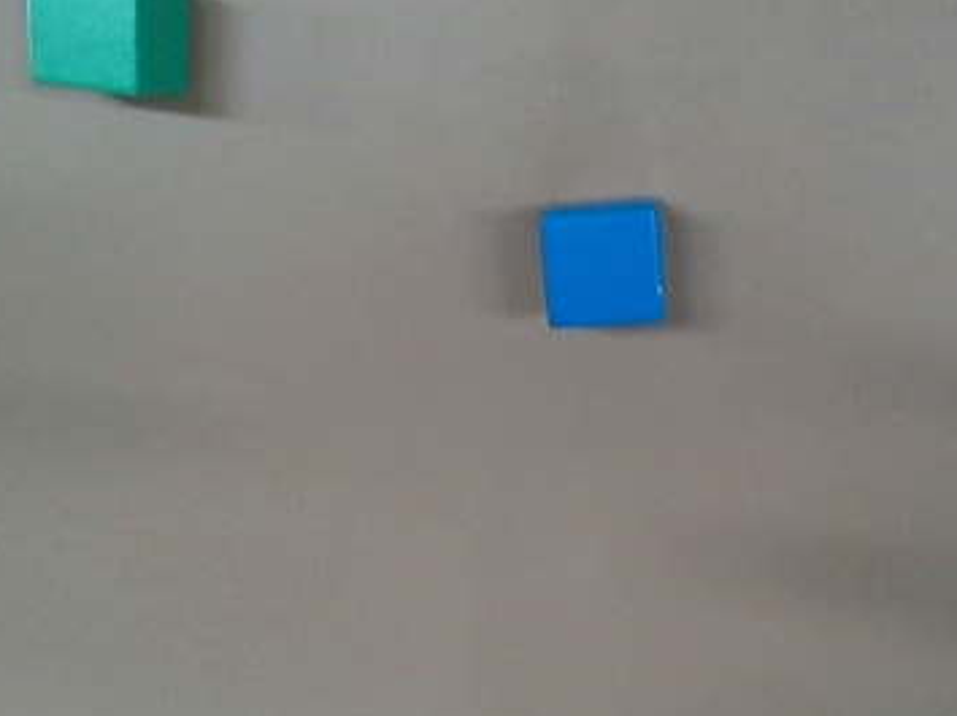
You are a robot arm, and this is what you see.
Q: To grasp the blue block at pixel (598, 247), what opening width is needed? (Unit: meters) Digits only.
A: 0.05
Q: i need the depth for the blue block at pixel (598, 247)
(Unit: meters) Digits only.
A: 0.44
